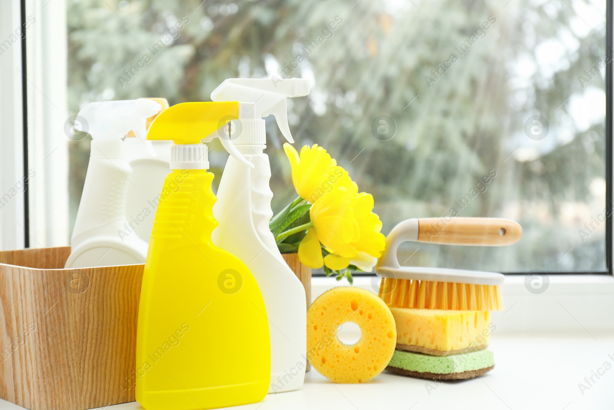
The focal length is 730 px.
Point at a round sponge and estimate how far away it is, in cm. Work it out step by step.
Position in the image: (357, 353)
Edges: (342, 286), (356, 382)
Apparent size = √((356 − 342)² + (382 − 286)²) = 97 px
True size ≈ 8.9 cm
Depth = focal length × true size / apparent size = 730 × 8.9 / 97 = 67.0 cm
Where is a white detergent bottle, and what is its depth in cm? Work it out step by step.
Position in the image: (255, 218)
Edges: (243, 80), (285, 390)
Apparent size = √((285 − 243)² + (390 − 80)²) = 313 px
True size ≈ 27.4 cm
Depth = focal length × true size / apparent size = 730 × 27.4 / 313 = 63.9 cm
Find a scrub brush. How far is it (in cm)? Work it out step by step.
Position in the image: (444, 278)
Edges: (380, 283), (521, 235)
Apparent size = √((521 − 380)² + (283 − 235)²) = 149 px
True size ≈ 14.6 cm
Depth = focal length × true size / apparent size = 730 × 14.6 / 149 = 71.5 cm
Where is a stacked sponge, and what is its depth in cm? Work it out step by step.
Position in the image: (441, 344)
Edges: (397, 342), (487, 345)
Apparent size = √((487 − 397)² + (345 − 342)²) = 90 px
True size ≈ 8.4 cm
Depth = focal length × true size / apparent size = 730 × 8.4 / 90 = 68.1 cm
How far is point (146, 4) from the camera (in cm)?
91.8
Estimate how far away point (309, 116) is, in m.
0.935
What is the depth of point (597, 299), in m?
0.888
